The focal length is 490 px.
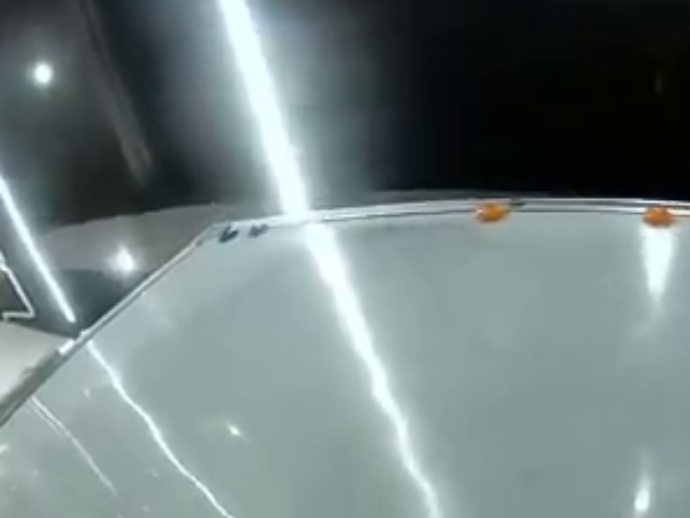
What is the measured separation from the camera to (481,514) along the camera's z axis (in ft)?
0.61

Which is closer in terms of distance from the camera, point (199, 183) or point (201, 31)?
point (201, 31)

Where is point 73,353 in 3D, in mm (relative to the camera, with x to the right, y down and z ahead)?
(-311, 92, 492)

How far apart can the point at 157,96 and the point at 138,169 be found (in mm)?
547

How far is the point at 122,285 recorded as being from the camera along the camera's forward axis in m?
3.65

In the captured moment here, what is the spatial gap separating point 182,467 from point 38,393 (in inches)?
11.16

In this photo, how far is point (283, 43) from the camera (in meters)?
2.03

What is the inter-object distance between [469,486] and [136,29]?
2919mm

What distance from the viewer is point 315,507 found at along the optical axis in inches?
8.61

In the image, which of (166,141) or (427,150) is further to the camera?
(166,141)

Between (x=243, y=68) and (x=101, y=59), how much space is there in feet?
4.44

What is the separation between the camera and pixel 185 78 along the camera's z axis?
2.45m

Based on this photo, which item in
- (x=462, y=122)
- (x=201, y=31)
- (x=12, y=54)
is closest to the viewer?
(x=462, y=122)

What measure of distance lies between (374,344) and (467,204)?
0.756 ft

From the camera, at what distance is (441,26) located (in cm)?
173.0

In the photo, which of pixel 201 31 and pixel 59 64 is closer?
pixel 201 31

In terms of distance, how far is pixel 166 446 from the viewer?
0.30 meters

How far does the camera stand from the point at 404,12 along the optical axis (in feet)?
5.79

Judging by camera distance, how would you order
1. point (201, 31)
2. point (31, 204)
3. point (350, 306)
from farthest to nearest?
point (31, 204), point (201, 31), point (350, 306)

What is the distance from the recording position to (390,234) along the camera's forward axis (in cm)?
48.3

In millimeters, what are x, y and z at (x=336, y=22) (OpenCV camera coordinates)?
(-43, -1003, 1889)

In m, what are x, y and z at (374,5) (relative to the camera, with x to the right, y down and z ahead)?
(0.101, -1.035, 1.794)

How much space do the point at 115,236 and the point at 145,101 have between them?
1.17m
